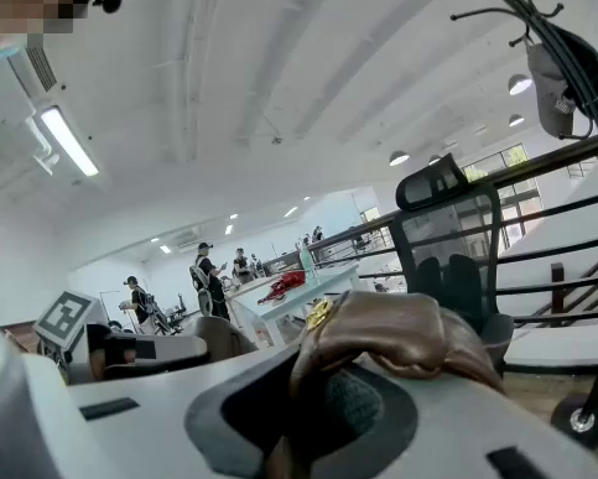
Checking: how far is the spot at pixel <315, 177> from my camera right now, in feet? Answer: 14.6
What's the depth to the bag at <396, 337>, in feet? Answer: 0.2
Give a pixel on a chair, and its distance along the optical axis in feet. Answer: <452, 253>, 2.0 feet
